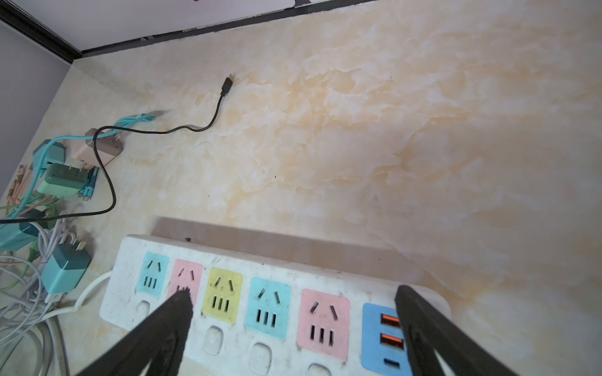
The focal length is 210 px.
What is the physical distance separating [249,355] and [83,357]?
241 mm

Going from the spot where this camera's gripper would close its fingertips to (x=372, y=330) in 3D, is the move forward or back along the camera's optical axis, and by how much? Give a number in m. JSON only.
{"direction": "forward", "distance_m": 0.037}

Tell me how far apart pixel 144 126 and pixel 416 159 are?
0.376 m

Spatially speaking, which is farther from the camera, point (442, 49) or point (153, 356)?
point (442, 49)

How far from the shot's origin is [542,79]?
0.163 metres

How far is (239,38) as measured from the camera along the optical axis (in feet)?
1.025

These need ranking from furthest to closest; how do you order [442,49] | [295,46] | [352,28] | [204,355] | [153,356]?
[295,46], [352,28], [442,49], [204,355], [153,356]

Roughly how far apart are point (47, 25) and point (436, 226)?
0.847 metres

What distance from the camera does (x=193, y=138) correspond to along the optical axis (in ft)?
0.932

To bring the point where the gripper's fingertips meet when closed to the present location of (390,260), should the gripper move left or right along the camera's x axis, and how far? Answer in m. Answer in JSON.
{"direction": "right", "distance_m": 0.078}

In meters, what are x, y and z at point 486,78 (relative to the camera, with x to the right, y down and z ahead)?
(0.163, -0.079, 0.177)

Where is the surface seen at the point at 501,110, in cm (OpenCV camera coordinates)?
(16.6, -5.0, 16.6)

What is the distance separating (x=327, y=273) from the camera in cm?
15.2

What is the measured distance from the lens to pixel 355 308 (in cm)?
13.8

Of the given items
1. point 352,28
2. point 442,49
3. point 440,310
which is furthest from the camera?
point 352,28

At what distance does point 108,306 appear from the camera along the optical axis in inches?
8.40

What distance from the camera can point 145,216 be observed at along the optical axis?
274 millimetres

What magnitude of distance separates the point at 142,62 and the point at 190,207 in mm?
317

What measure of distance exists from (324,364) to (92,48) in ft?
2.542

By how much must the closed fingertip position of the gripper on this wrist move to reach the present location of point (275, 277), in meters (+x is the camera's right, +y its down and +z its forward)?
(-0.012, 0.021, 0.068)

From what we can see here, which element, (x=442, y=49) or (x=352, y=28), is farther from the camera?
(x=352, y=28)

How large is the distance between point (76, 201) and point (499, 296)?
1.722 feet

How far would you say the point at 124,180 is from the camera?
0.311m

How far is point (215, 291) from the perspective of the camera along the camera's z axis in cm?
17.7

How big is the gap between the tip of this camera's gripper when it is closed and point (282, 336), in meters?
0.077

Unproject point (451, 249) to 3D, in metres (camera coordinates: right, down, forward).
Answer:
(0.115, 0.048, 0.153)

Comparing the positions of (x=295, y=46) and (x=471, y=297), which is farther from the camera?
(x=295, y=46)
